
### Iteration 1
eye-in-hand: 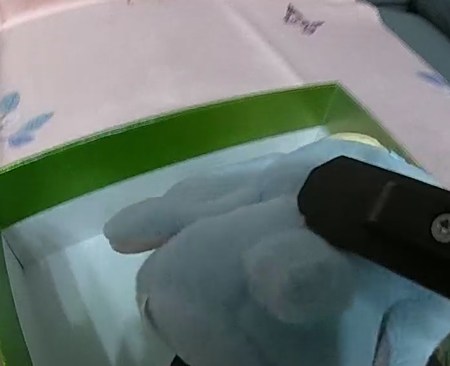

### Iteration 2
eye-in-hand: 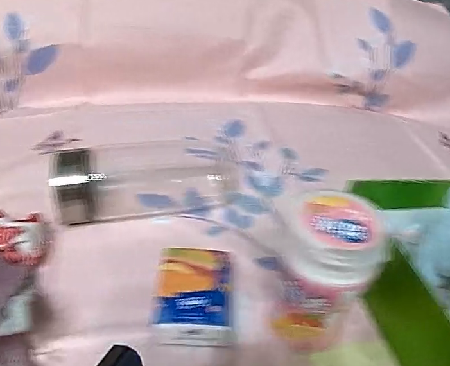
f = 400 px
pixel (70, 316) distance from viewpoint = 11 inches
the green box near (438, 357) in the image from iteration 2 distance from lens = 8 inches
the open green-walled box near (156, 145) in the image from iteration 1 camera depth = 7 inches
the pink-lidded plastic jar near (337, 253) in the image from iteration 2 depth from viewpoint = 8 inches
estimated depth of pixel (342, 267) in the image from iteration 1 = 3 inches
